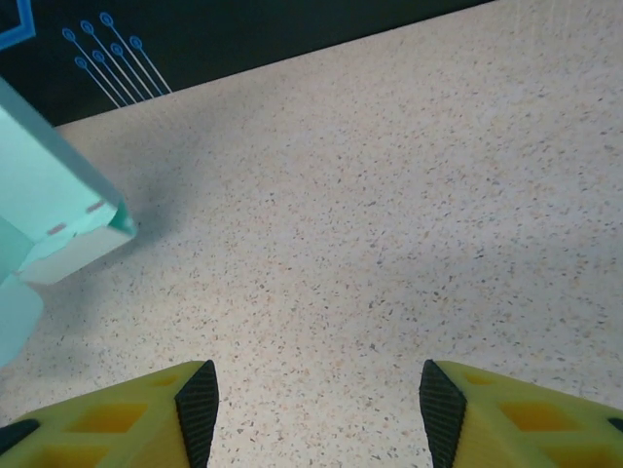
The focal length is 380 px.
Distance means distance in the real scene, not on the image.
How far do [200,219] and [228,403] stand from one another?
199 mm

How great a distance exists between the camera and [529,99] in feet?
1.124

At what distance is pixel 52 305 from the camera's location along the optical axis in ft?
1.362

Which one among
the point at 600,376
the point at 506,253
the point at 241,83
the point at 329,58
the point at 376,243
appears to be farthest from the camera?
the point at 241,83

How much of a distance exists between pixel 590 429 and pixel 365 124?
1.228ft

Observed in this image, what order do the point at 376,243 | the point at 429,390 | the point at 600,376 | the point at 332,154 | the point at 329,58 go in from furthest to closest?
the point at 329,58
the point at 332,154
the point at 376,243
the point at 600,376
the point at 429,390

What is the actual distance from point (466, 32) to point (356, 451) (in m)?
0.440

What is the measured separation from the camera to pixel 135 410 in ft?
0.225

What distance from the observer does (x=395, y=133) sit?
37.8 cm

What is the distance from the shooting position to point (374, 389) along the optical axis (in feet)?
0.823

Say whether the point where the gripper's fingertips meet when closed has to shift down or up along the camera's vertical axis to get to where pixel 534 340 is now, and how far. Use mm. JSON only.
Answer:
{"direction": "down", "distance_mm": 29}

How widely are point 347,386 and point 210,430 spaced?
18.4 centimetres

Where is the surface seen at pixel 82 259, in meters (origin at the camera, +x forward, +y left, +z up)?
(0.336, 0.205, -0.019)

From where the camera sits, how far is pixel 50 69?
60.2 cm

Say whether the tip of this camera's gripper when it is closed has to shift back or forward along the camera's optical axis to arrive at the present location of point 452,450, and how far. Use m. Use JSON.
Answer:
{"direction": "back", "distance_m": 0.020}

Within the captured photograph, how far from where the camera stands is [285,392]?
27.0cm

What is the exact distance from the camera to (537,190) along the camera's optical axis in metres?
0.290

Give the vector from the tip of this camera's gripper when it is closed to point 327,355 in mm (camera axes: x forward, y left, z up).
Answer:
(182, -9, -50)

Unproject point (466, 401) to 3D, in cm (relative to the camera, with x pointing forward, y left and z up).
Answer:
(6.7, -2.7, -2.9)

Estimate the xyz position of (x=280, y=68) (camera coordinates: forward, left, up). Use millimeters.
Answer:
(529, 45, 236)

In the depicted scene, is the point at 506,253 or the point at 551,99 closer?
the point at 506,253

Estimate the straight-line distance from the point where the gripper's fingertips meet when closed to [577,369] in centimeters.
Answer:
20.0

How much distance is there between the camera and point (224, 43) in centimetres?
53.1

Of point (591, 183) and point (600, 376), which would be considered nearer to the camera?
point (600, 376)

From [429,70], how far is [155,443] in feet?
1.447

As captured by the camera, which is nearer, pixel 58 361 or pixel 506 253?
pixel 506 253

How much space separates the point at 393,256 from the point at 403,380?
95 millimetres
